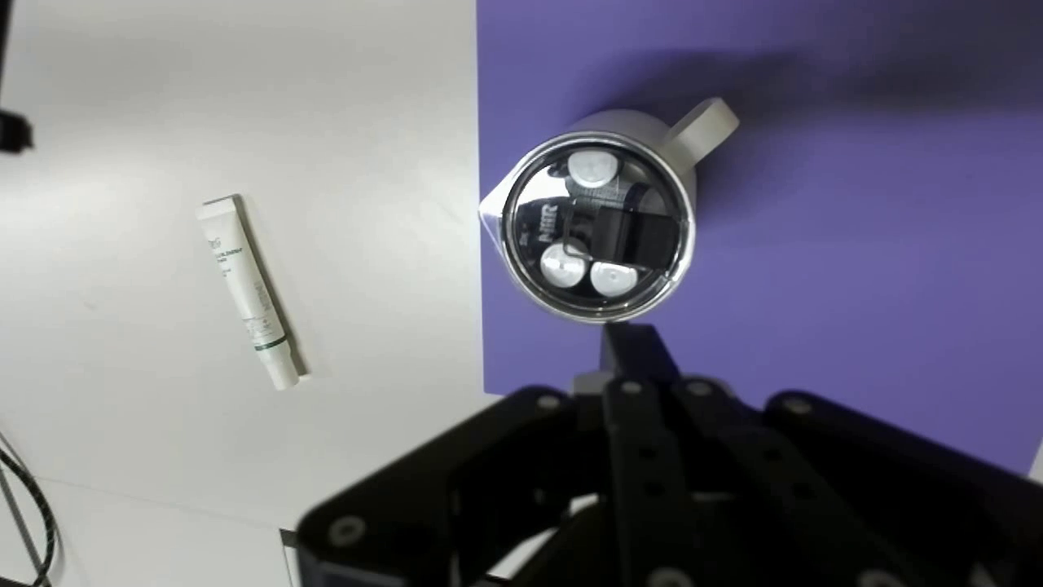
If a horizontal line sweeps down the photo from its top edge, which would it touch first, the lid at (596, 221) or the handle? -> The handle.
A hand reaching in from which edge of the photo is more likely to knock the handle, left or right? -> Right.
